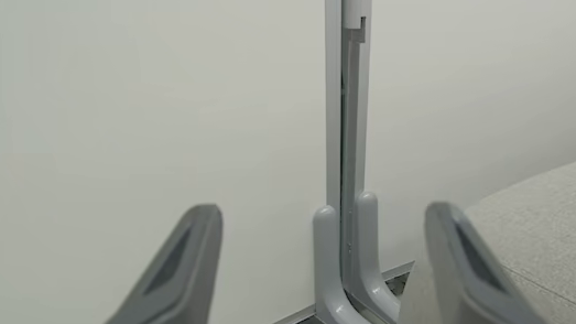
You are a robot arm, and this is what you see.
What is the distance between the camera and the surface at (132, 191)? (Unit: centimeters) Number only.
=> 61.8
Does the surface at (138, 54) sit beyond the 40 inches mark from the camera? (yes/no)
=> no
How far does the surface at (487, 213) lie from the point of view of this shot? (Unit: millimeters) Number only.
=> 530
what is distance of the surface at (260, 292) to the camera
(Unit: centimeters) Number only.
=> 77.0
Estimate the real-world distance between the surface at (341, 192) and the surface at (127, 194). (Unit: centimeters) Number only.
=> 32.4
